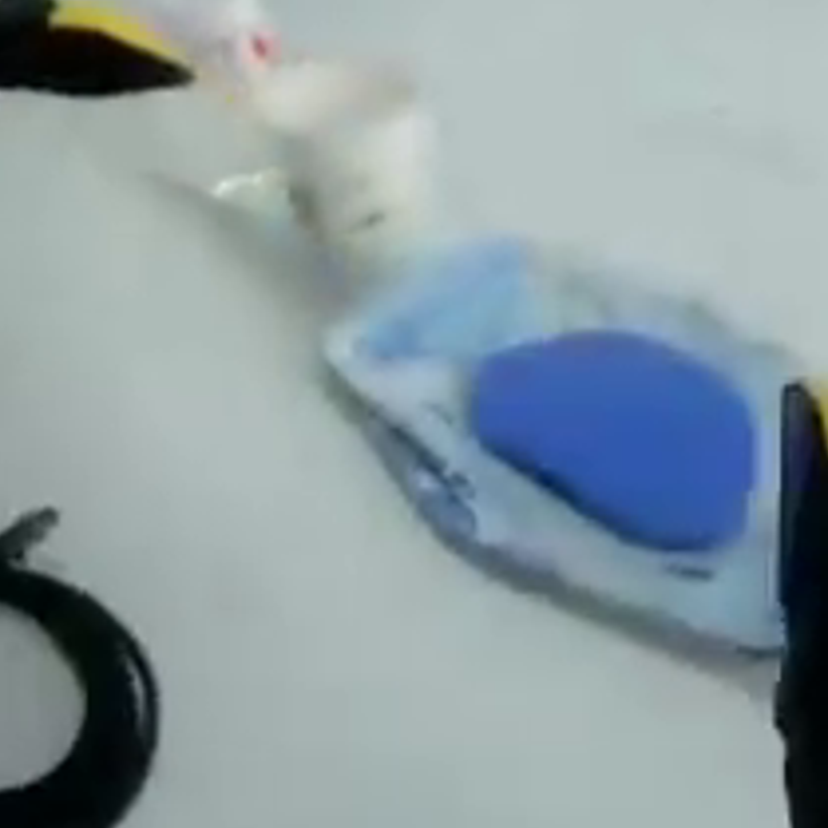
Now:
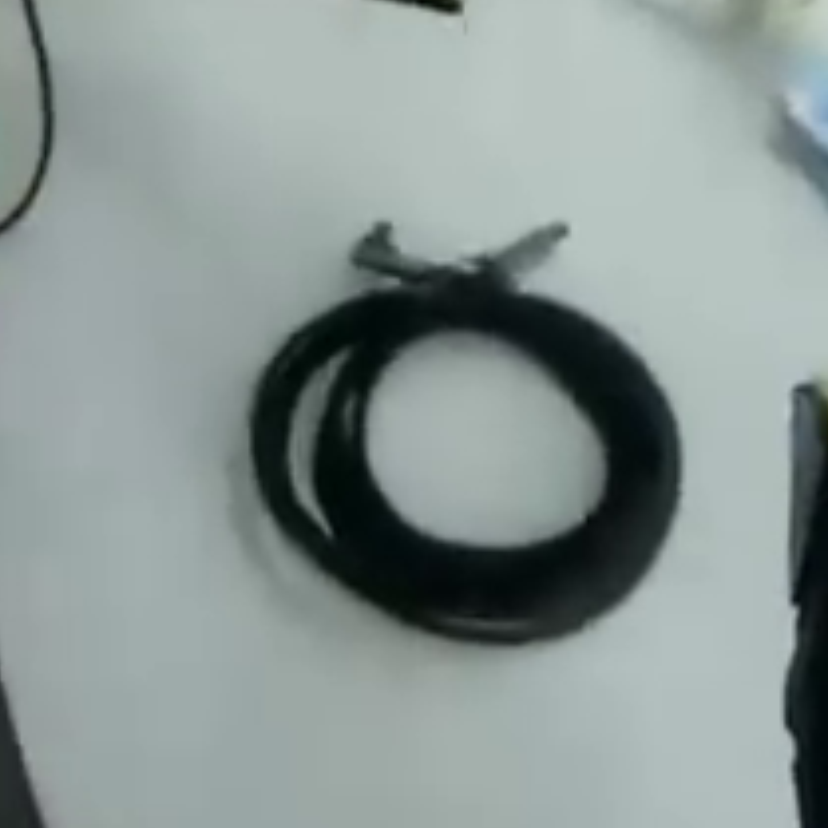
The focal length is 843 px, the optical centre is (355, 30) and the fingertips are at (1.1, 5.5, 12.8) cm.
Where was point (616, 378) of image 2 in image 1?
[96, 648]
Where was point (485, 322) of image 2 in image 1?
out of view
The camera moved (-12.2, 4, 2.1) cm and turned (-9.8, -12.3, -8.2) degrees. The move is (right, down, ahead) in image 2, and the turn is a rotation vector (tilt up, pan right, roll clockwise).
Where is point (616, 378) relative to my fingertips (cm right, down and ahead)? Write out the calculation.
In image 1: (96, 648)
Lens distortion: too large to triangulate
Estimated depth ~ 20.3 cm
Right of the camera ~ 6.9 cm
Down from the camera ~ 9.3 cm
Offset = (right, down, depth) - fingertips = (6.9, 9.3, 20.3) - (1.1, 5.5, 12.8) = (5.8, 3.8, 7.5) cm
Between the fingers? no
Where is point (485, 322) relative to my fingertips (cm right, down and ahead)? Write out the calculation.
In image 1: out of view, so can't triangulate
Estimated depth ~ 22.5 cm
Right of the camera ~ 3.7 cm
Down from the camera ~ 8.2 cm
Offset = (right, down, depth) - fingertips = (3.7, 8.2, 22.5) - (1.1, 5.5, 12.8) = (2.6, 2.7, 9.7) cm
Between the fingers? no
